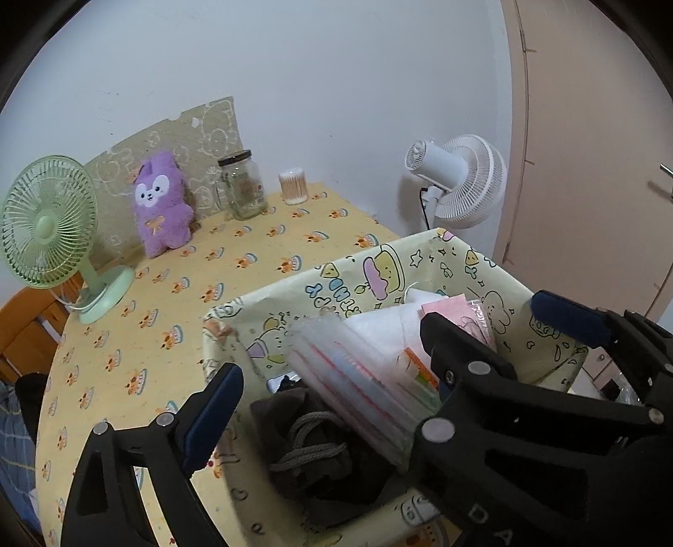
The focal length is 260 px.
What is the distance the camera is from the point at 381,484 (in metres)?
0.118

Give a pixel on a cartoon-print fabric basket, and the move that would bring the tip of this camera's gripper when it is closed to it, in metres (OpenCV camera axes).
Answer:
(370, 269), offset (0.022, -0.052, 0.053)

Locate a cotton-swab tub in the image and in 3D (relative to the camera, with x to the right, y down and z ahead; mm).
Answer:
(295, 187), at (-93, -223, 505)

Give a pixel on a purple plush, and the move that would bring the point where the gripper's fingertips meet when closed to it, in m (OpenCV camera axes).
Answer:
(162, 211), offset (-0.354, -0.202, 0.281)

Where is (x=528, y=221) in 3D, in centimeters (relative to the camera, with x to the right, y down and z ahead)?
(82.5, -31.6, 87.8)

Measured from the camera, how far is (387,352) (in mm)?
161

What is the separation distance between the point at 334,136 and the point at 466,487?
0.705 meters

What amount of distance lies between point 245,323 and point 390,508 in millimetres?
137

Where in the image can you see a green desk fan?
(46, 223)

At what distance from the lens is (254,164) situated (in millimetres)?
454

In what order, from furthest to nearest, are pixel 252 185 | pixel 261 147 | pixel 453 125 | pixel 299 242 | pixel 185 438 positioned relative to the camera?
1. pixel 453 125
2. pixel 261 147
3. pixel 252 185
4. pixel 299 242
5. pixel 185 438

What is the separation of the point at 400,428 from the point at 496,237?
1.287m

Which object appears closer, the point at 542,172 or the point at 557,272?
the point at 542,172

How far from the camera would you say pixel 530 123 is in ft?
2.084

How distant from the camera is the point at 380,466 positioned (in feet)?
0.390

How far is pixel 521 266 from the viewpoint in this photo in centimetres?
101.3

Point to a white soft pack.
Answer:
[379, 324]

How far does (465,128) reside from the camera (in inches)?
27.92

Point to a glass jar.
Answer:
[244,189]

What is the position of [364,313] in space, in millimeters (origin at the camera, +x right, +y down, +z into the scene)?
(19, 14, 189)

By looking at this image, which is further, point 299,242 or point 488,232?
point 488,232

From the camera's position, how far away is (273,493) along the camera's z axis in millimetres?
91

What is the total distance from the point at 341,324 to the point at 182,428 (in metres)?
0.112
